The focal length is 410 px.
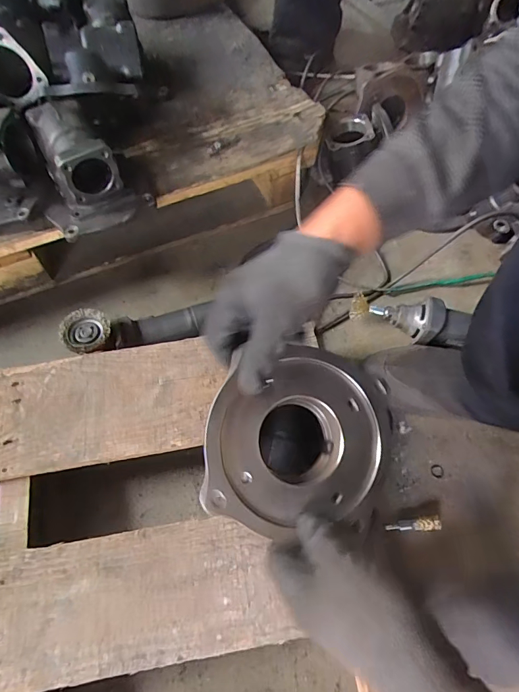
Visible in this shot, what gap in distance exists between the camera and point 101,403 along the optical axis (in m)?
0.492

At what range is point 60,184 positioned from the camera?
1.845 ft

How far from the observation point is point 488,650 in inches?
16.94

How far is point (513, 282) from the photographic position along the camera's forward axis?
0.312 m

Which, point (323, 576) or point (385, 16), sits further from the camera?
point (385, 16)

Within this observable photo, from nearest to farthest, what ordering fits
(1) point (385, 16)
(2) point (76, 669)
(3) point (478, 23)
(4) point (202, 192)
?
(2) point (76, 669) → (4) point (202, 192) → (3) point (478, 23) → (1) point (385, 16)

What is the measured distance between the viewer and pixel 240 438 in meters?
0.334

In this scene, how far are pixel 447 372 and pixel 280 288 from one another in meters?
0.377

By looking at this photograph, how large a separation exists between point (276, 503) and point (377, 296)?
47.0 cm

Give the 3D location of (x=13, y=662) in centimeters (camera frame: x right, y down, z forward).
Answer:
(-22.9, 29.5, 38.2)

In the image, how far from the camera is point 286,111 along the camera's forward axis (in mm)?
690

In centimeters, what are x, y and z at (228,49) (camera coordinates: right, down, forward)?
(-6.0, -57.0, 79.0)

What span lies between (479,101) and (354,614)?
1.152 ft

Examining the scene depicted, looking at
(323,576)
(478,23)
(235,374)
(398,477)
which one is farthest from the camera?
(478,23)

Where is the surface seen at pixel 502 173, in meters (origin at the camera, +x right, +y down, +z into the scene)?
(0.193, -0.136, 0.324)

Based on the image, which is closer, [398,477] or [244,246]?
[398,477]

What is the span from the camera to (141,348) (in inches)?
20.66

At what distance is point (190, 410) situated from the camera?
1.607ft

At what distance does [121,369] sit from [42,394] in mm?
96

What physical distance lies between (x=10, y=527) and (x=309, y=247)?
1.427 feet

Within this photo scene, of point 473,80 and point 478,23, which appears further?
point 478,23

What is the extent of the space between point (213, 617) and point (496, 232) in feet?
2.406

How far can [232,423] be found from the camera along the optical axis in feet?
1.097
